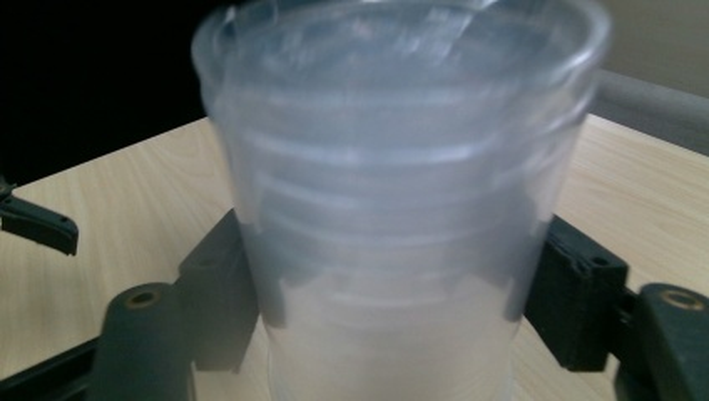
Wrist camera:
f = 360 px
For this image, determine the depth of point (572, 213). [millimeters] In this image, the depth of point (572, 213) is roughly 275 millimeters.
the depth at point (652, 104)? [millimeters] From the lens, point (652, 104) is about 1498 millimeters away.
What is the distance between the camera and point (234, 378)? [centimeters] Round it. Relative to the camera, point (234, 378) sits at a depth of 20 centimeters.
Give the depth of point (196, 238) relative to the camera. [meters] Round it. Point (196, 238) appears at a camera distance of 0.29 meters.
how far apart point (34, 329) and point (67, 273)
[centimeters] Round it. Between point (34, 329) and point (67, 273), the distance is 5 centimeters.
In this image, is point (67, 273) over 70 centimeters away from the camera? no
